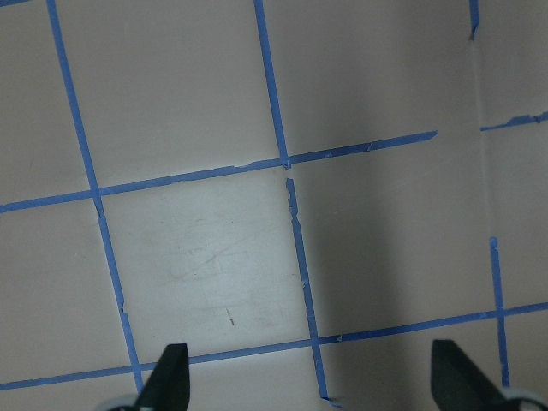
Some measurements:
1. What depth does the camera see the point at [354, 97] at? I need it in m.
0.475
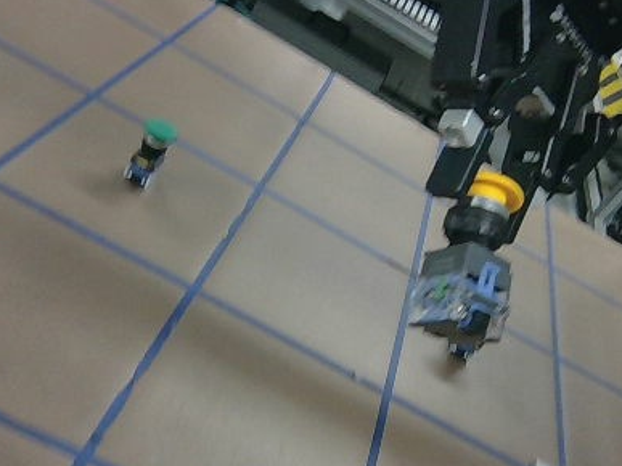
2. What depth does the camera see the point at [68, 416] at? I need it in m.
0.629
